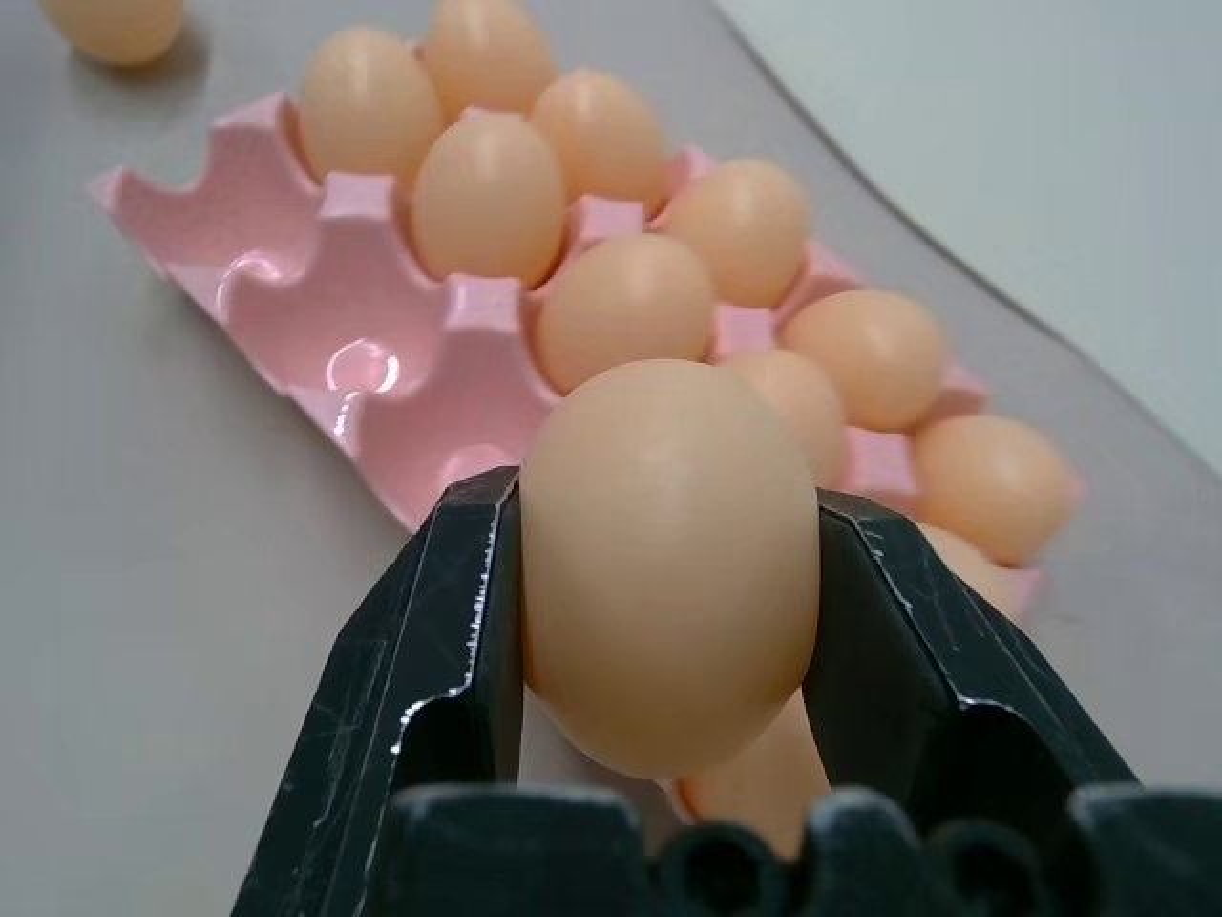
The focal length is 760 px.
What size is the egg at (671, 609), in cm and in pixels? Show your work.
Physical size ≈ 5.0 cm
Edge pixels: (665, 359), (676, 776)
Size in the image = √((676 - 665)² + (776 - 359)²) = 417 px
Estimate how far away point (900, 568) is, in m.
0.073
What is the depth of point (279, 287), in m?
0.183
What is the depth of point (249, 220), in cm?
20.4
